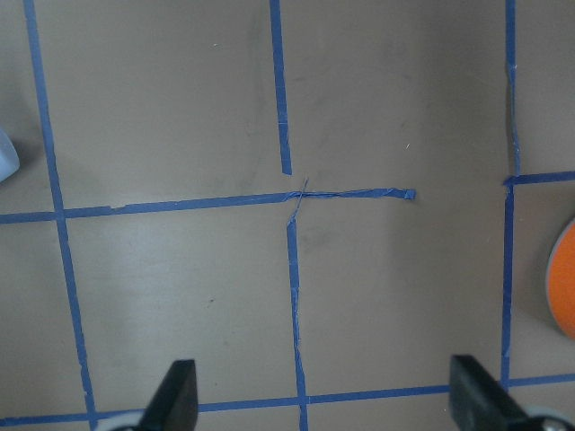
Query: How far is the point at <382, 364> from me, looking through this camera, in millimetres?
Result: Depth: 476 millimetres.
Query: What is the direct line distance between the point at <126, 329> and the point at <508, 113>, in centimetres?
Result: 47.4 centimetres
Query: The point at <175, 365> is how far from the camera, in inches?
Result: The depth is 5.5 inches.
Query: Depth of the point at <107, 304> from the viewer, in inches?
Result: 18.1 inches from the camera.
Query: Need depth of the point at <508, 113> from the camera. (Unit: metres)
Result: I'd say 0.435 metres.
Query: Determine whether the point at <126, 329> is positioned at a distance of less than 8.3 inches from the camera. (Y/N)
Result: N.
